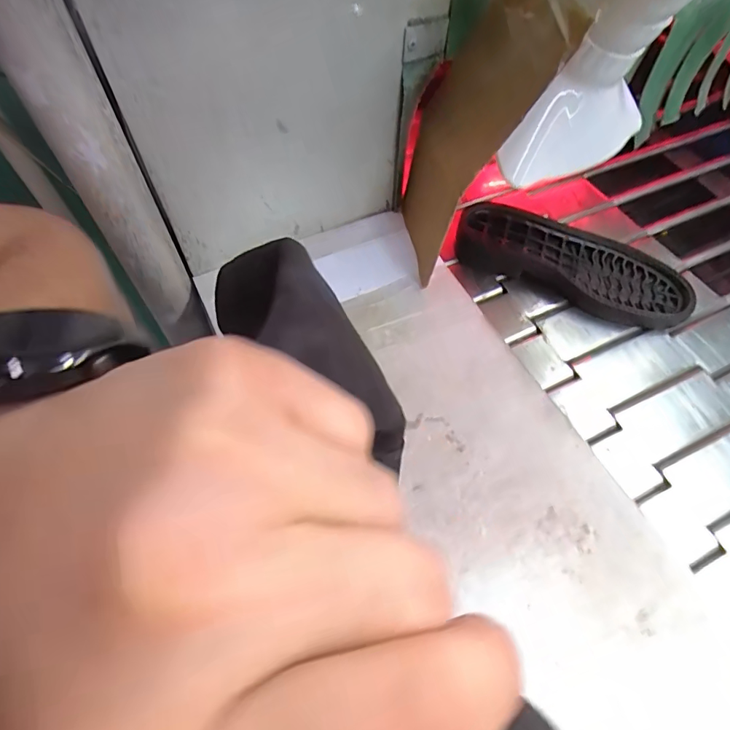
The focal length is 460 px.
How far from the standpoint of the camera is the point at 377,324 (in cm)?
44.6

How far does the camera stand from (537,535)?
0.349 m

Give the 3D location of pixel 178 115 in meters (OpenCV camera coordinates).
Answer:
(-0.160, -0.215, 0.398)

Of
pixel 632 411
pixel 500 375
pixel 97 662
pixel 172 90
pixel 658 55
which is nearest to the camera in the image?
pixel 97 662

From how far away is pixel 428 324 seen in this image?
449 millimetres

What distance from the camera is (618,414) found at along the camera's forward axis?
0.463m

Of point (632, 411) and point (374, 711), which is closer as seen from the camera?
point (374, 711)

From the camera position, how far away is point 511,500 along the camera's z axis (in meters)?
0.360

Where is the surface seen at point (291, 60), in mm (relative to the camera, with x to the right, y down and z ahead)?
(-51, -212, 323)

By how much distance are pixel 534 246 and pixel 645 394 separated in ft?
0.665

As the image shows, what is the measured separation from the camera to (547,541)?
34.7 centimetres

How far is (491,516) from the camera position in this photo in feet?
1.167

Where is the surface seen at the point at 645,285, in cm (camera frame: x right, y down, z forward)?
(32.4, -9.2, 53.5)

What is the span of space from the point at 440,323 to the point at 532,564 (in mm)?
222

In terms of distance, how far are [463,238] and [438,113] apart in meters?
0.155

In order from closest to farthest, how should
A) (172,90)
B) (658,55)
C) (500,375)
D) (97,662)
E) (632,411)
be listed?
(97,662) → (172,90) → (500,375) → (632,411) → (658,55)

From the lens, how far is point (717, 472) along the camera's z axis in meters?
0.432

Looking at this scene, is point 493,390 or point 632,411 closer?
point 493,390

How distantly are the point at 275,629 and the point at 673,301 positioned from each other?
58.7 centimetres

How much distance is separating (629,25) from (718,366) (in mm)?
345

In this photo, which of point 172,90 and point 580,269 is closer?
point 172,90

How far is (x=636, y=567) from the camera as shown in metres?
0.337

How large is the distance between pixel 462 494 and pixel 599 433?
0.180m
